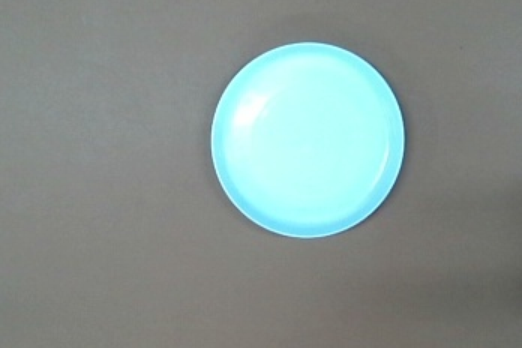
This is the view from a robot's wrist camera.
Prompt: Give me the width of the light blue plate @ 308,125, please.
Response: Roughly 19 centimeters.

